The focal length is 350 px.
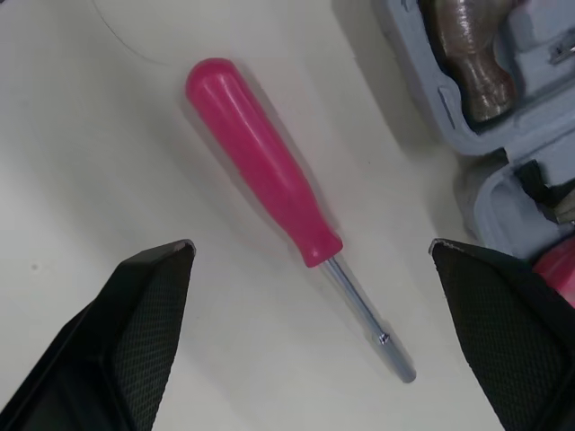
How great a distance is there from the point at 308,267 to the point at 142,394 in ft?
0.277

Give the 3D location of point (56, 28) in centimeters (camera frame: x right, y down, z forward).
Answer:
(-7.9, -6.5, 11.9)

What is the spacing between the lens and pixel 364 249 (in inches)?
6.09

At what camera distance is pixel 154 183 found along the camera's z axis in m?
0.139

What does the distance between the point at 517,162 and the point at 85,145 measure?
159 millimetres

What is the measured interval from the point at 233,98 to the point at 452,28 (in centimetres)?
7.3

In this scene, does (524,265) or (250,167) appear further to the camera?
(250,167)

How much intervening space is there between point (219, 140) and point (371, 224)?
72 mm

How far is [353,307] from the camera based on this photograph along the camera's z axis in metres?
0.164

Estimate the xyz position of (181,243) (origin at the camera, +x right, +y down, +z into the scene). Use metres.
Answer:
(-0.029, 0.007, 0.095)

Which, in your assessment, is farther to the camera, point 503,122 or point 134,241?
point 134,241

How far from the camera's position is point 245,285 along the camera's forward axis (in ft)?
0.514

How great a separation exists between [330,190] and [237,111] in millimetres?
50

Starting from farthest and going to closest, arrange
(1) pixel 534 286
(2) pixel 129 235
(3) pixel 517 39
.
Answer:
1. (2) pixel 129 235
2. (3) pixel 517 39
3. (1) pixel 534 286

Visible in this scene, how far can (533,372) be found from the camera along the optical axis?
0.062 m

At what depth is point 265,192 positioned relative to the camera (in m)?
0.130

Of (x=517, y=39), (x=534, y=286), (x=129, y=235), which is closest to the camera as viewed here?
(x=534, y=286)

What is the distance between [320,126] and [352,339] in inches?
4.04

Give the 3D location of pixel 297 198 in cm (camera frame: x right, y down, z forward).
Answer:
(0.4, -0.7, 13.1)

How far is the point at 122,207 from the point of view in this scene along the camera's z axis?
0.140 meters

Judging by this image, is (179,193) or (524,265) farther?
(179,193)

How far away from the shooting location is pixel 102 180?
5.37 inches

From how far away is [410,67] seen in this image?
0.114 meters
